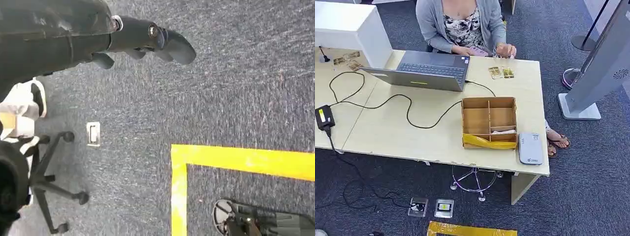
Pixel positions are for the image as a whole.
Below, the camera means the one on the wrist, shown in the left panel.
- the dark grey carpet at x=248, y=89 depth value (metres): 0.567
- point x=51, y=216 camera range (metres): 1.361
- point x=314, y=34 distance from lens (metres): 0.481
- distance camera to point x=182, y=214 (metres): 0.702
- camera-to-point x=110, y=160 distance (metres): 0.962
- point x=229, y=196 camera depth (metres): 0.596
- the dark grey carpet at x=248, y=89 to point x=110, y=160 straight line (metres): 0.661
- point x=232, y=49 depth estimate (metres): 0.595
